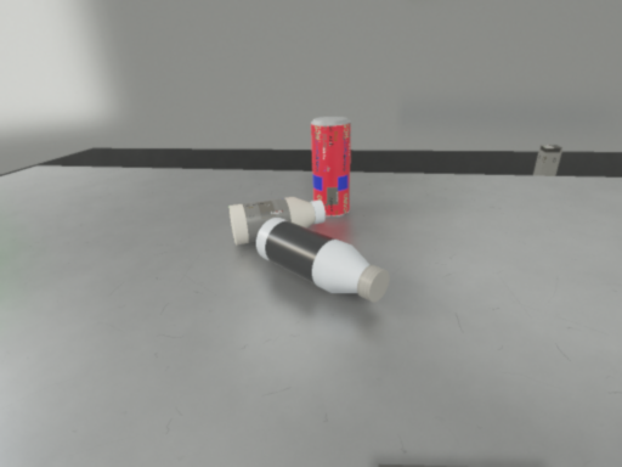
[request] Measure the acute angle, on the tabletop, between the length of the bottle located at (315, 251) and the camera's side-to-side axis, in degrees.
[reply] 45°
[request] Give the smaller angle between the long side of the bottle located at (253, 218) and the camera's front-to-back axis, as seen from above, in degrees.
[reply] 73°
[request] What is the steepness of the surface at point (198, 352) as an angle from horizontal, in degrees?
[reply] 0°
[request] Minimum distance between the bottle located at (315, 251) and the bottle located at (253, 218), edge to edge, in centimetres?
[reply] 2 centimeters
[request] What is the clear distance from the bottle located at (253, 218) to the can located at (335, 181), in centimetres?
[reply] 2 centimeters
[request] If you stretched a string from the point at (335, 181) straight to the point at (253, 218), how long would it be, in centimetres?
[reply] 13 centimeters
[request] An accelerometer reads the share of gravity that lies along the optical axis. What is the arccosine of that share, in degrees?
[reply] 65°
